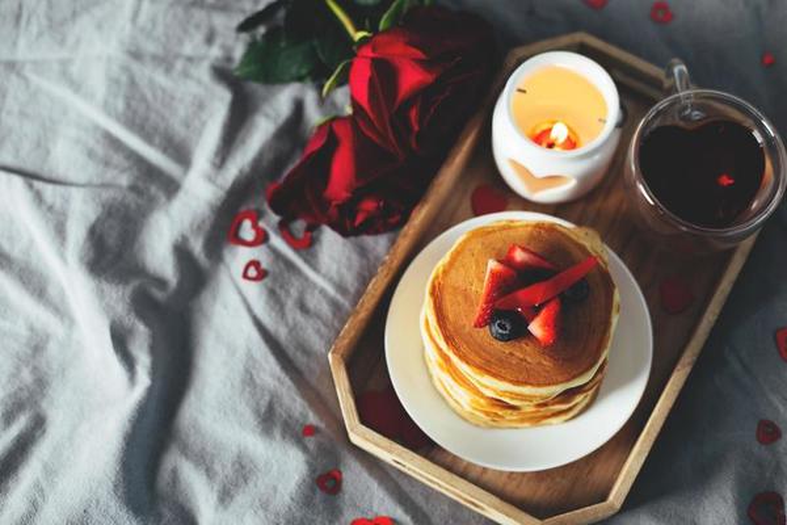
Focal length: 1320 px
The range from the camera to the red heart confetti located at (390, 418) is 31.5 in.
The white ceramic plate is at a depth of 30.4 in.
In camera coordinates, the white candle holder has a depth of 30.2 in.
